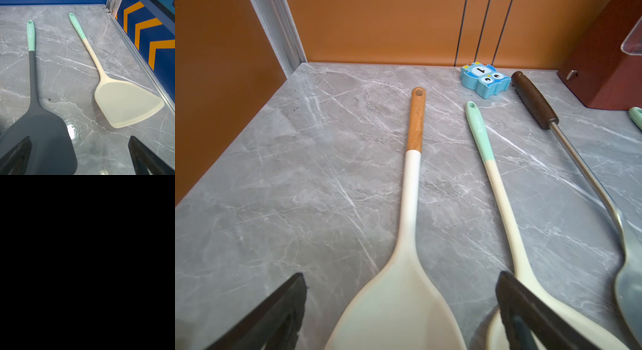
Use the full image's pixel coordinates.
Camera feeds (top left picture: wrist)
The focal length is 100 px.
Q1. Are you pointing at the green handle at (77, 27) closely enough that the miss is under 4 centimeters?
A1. no

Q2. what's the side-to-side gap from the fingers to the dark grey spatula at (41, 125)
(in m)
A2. 0.06 meters to the left

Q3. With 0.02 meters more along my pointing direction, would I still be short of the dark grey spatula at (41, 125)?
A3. yes

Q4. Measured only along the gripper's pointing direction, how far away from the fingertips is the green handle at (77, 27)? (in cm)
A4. ~25 centimeters

